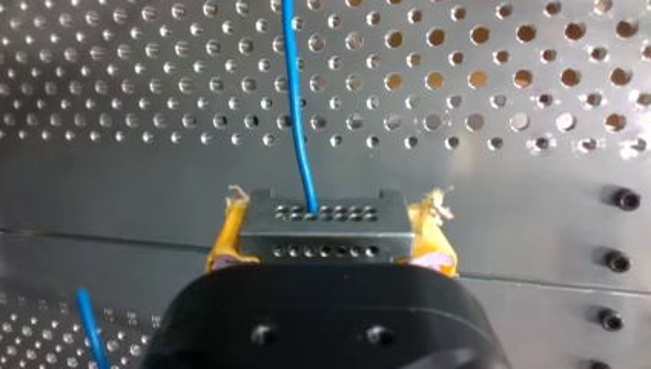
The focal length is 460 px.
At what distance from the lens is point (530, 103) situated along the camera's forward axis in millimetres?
216

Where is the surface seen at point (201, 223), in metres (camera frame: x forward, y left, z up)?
(0.285, 0.076, -0.021)

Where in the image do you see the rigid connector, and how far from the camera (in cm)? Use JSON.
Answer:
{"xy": [323, 223], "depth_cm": 11.7}

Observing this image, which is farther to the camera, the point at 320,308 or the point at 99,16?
the point at 99,16

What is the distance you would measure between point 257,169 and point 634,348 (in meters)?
0.216

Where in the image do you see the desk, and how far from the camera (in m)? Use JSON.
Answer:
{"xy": [498, 177], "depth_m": 0.228}

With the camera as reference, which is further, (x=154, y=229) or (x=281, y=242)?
(x=154, y=229)

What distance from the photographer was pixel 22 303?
0.350 meters

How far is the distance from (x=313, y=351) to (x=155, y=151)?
0.242m

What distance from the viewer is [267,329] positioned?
0.073 metres

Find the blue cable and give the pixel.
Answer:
(298, 99)

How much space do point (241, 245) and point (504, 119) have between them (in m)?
0.158

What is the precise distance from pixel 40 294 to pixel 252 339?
1.111 feet

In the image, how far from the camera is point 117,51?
275 mm

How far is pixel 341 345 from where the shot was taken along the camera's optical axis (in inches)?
2.76

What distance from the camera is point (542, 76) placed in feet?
0.696

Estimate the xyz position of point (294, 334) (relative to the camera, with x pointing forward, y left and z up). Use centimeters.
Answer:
(7.2, 0.5, -2.3)

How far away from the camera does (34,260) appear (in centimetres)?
33.5

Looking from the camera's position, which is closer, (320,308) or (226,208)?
(320,308)

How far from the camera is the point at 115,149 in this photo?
292 mm
